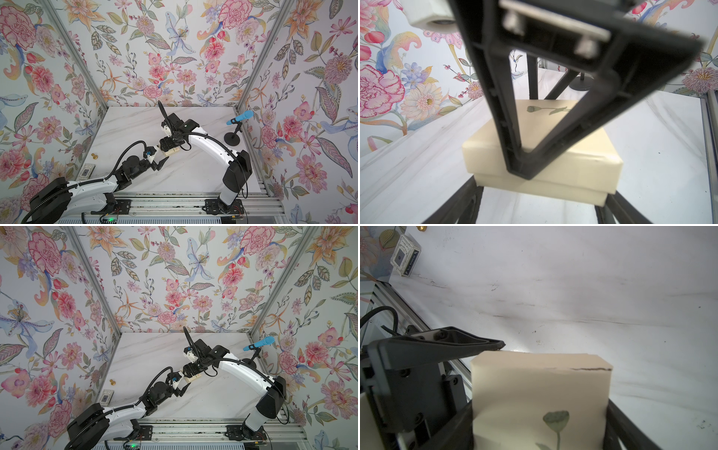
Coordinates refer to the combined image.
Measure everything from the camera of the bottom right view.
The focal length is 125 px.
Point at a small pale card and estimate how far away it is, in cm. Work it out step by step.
Pixel: (405, 255)
Edges: (398, 272), (411, 241)
Span in pixels = √((411 - 398)² + (272 - 241)²) = 34 px
Physical span ≈ 9.4 cm
Depth = focal length × physical span / span in pixels = 125 × 9.4 / 34 = 34.6 cm
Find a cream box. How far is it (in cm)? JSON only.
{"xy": [534, 386], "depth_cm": 7.5}
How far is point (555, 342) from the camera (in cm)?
27.2
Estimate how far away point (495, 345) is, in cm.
12.4
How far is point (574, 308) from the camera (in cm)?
25.7
